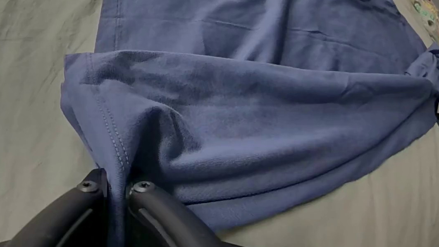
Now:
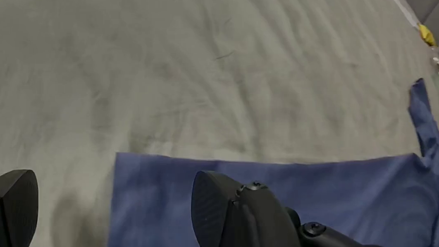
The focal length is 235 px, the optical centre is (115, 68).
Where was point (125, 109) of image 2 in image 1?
out of view
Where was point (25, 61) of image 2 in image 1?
out of view
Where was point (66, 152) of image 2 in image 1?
[66, 0]
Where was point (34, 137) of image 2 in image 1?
out of view
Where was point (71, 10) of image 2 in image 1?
out of view
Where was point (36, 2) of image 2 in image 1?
out of view
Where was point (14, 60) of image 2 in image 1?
out of view
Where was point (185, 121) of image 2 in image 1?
out of view
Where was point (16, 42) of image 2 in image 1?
out of view
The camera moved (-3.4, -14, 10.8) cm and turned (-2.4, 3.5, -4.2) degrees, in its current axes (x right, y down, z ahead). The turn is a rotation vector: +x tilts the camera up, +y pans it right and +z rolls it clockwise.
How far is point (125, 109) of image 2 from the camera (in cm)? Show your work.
Match in image 1: out of view, so can't triangulate
Estimated depth ≈ 15.2 cm
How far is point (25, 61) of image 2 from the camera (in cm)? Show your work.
Match in image 1: out of view, so can't triangulate
Estimated depth ≈ 16.9 cm
